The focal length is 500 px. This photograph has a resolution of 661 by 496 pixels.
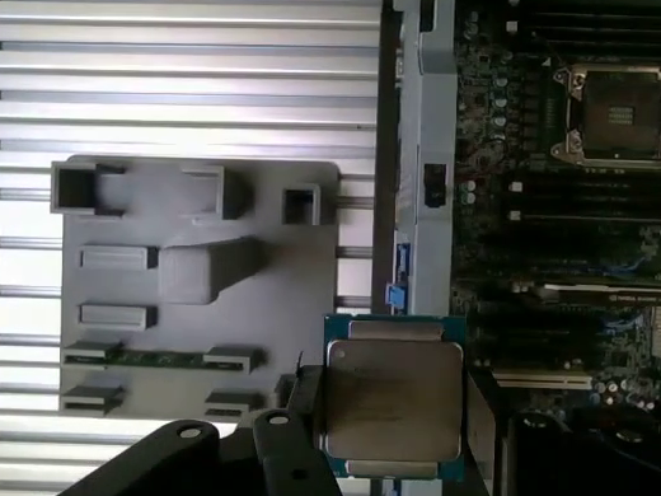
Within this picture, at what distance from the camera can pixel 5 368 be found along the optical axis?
426 mm

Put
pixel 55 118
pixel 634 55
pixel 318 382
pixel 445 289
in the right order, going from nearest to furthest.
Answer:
pixel 318 382 → pixel 445 289 → pixel 634 55 → pixel 55 118

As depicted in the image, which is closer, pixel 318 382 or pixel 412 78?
pixel 318 382

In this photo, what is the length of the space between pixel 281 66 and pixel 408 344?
300 millimetres

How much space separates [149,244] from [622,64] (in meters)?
0.386

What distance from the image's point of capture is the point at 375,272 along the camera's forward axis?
0.384 m

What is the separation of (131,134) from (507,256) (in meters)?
0.310

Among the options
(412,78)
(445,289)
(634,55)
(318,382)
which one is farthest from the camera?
(634,55)

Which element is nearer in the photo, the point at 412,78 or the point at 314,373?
the point at 314,373

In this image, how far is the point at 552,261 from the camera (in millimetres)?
368

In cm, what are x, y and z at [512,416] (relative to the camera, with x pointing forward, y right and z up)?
(11.4, 4.2, -3.9)

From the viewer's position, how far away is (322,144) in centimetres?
39.6

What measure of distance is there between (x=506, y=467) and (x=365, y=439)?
60mm

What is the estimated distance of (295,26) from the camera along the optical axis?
0.391m

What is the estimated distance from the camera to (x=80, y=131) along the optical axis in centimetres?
41.0

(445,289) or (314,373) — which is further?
(445,289)

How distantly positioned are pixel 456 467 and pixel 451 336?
41 mm

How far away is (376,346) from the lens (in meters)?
0.158

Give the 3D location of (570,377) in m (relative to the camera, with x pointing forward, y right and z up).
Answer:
(0.359, 0.175, -0.094)

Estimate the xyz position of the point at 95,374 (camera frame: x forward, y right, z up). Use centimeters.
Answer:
(41.2, -18.7, -10.1)

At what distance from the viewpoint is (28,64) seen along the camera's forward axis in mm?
410

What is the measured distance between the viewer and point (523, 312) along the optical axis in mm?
372

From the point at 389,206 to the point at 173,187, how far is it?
170mm
